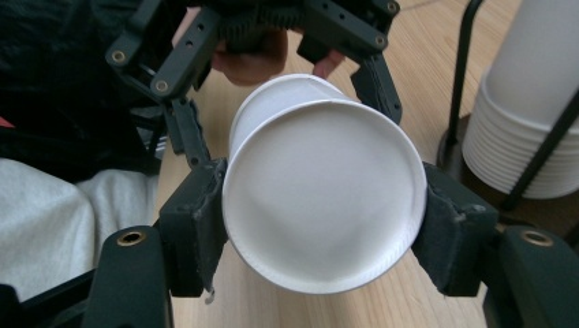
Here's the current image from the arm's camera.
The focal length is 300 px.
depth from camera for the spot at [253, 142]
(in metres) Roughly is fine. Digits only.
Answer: 0.08
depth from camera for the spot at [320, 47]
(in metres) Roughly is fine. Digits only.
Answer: 0.18
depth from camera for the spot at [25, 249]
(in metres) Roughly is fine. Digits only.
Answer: 0.23
